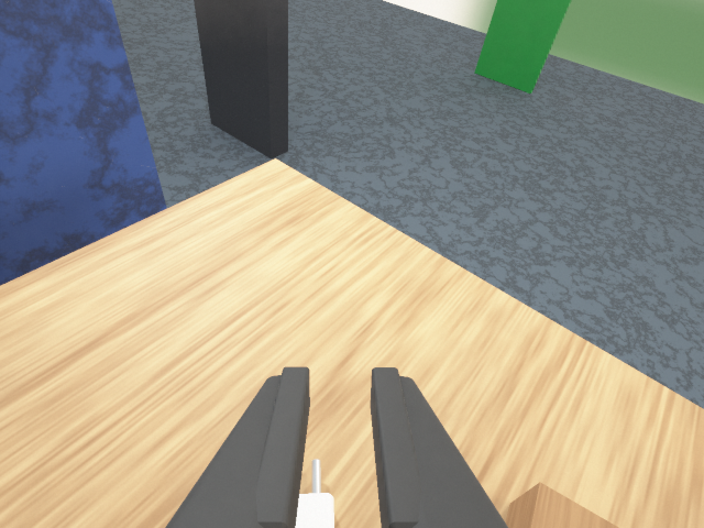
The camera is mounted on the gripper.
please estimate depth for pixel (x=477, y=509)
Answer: ~5.7 centimeters
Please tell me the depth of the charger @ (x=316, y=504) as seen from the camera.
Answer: ~17.3 centimeters
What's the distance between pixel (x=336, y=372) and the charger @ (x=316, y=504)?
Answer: ~7.6 centimeters
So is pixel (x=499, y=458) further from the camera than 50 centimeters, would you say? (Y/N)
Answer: N
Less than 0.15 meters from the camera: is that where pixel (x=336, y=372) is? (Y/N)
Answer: N
